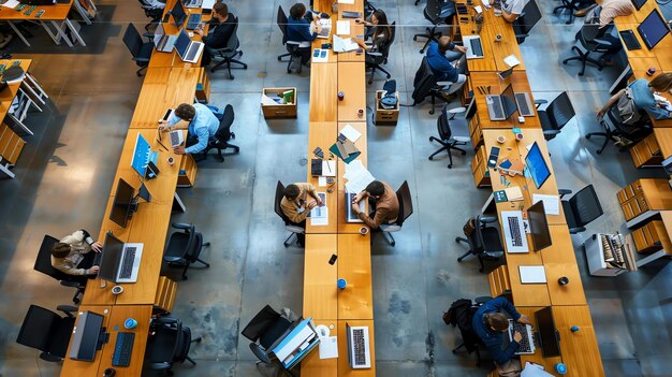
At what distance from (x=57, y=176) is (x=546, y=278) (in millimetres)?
8408

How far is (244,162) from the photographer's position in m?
7.44

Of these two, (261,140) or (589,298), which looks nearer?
(589,298)

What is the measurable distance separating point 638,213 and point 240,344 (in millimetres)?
6708

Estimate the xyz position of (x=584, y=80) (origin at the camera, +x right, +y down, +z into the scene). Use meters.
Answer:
(5.23, -2.28, 8.33)

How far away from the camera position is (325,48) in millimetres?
7488

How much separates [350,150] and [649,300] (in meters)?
5.21

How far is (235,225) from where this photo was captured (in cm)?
684

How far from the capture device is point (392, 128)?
777 cm

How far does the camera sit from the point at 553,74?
8430 mm

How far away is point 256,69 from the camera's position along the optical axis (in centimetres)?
860

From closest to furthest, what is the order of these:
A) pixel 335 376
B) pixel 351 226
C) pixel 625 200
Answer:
pixel 335 376, pixel 351 226, pixel 625 200

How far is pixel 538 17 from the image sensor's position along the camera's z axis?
7727 mm

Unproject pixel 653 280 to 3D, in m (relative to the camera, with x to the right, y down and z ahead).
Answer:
(5.06, 1.47, 6.31)

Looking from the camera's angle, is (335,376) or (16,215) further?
(16,215)

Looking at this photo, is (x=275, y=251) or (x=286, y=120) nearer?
(x=275, y=251)

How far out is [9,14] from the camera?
8.11 metres

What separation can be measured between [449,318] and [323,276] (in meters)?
1.93

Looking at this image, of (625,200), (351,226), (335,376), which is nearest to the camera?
(335,376)

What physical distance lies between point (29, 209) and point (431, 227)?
278 inches

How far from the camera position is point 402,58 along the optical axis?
8.76 metres

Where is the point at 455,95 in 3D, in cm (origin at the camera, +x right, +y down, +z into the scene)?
(246, -192, 812)

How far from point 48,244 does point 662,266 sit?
30.6ft
